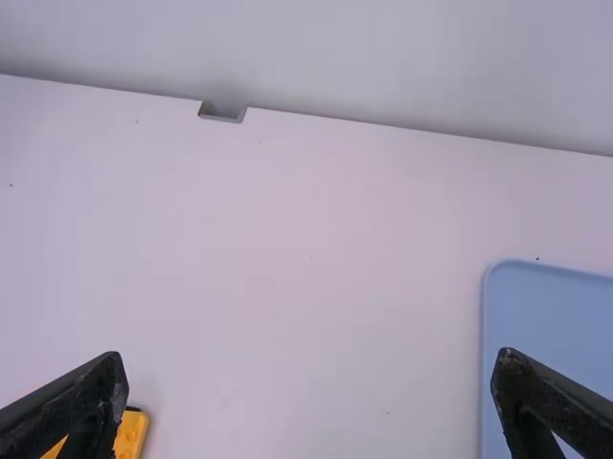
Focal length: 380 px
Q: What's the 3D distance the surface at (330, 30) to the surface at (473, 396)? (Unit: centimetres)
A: 41.2 centimetres
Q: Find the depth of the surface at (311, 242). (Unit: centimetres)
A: 42.7 centimetres
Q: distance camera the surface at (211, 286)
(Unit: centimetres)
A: 40.5 centimetres
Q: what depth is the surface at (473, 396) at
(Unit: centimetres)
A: 35.1 centimetres
